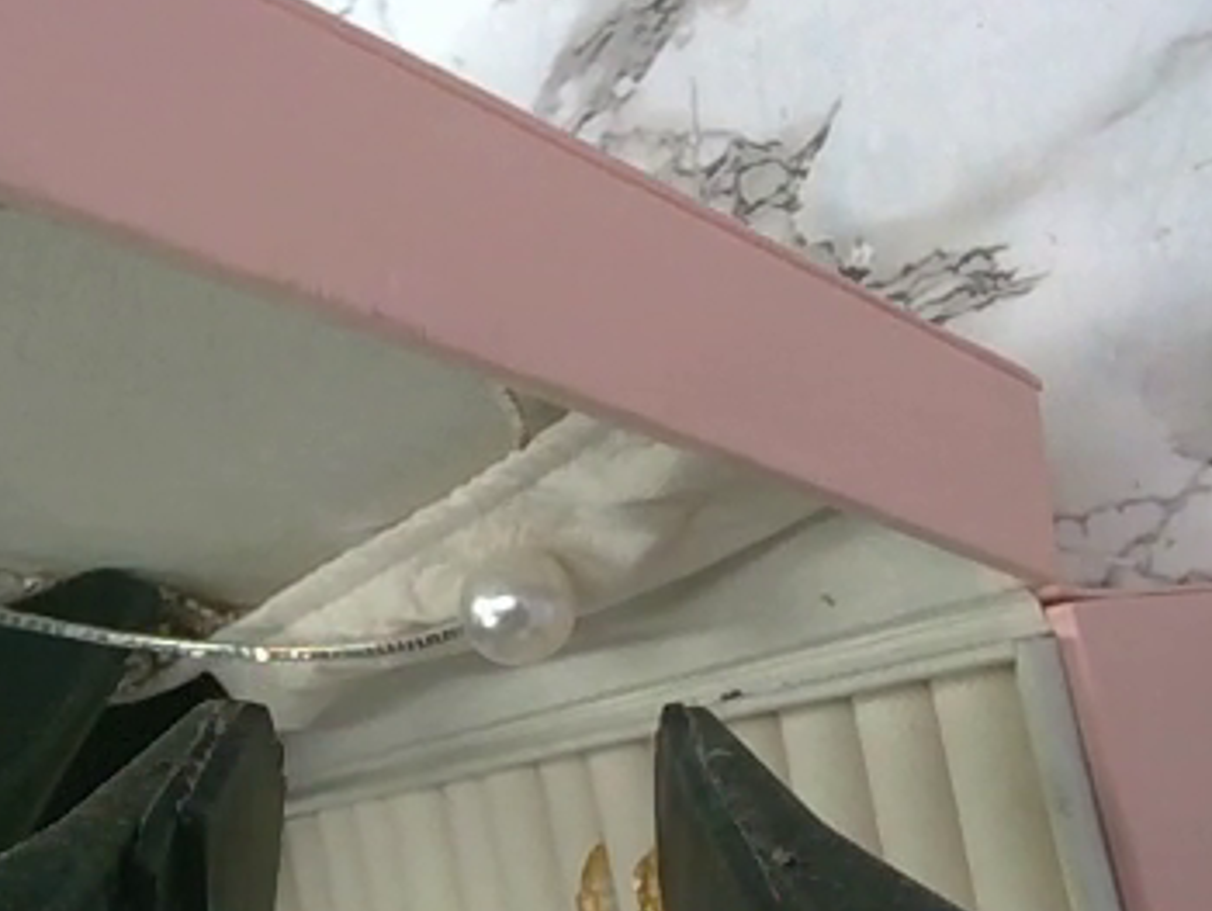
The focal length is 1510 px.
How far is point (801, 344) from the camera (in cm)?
15.3
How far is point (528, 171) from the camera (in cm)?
13.6
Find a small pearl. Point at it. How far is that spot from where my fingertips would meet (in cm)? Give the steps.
Where the fingertips would meet: pixel (460, 740), depth ≈ 14.9 cm
Small pearl: pixel (521, 594), depth ≈ 19.4 cm
Forward = object depth − fingertip depth = 19.4 − 14.9 = 4.5 cm
Right of the fingertips ≈ 0.6 cm
Down from the fingertips ≈ -1.3 cm
Total distance = √(forward² + right² + down²) = √(4.5² + 0.6² + (-1.3)²) = 4.7 cm
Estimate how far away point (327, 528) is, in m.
0.225
